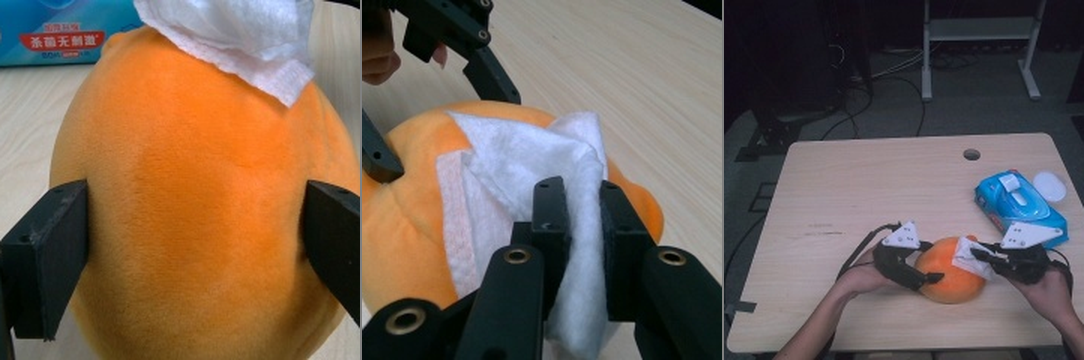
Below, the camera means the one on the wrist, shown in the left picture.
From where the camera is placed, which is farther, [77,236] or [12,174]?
[12,174]

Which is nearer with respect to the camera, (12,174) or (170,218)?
(170,218)

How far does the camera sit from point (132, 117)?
86mm

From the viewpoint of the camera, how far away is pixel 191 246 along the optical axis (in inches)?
3.19

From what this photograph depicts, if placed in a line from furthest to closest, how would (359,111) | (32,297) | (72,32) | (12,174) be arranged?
(359,111) > (72,32) > (12,174) > (32,297)

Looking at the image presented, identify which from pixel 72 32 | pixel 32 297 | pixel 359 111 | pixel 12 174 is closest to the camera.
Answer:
pixel 32 297

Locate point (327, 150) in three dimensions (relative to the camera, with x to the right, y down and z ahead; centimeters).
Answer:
(4.7, -0.9, 10.5)

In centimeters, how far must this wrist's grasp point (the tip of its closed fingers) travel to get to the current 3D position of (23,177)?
12.5

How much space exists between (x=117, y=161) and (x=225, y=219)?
0.03m

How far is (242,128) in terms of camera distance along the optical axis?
0.09 meters

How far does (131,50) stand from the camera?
3.83 inches

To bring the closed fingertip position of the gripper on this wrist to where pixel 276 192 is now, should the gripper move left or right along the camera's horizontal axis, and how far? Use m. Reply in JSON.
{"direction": "right", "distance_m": 0.021}

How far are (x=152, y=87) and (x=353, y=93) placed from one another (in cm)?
24.8

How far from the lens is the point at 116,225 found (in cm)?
8.4

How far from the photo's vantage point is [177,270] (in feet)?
0.26

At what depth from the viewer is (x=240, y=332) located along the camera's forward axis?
8.1 cm

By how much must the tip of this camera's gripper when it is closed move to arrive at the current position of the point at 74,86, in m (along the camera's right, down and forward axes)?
(-0.086, -0.079, 0.132)

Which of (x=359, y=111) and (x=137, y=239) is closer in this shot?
(x=137, y=239)

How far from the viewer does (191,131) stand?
84 mm

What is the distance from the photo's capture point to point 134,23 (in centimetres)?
24.3

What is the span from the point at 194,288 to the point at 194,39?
67 millimetres

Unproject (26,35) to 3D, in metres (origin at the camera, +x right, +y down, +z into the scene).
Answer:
(-0.111, -0.105, 0.230)

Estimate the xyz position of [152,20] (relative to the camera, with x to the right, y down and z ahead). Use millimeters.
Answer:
(-8, -46, 93)

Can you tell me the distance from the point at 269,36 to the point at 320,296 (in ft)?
0.24

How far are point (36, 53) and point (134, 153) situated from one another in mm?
205

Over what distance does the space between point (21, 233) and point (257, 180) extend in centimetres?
5.7

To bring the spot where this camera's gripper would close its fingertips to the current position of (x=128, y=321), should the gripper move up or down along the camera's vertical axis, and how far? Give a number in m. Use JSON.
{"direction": "down", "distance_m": 0.028}
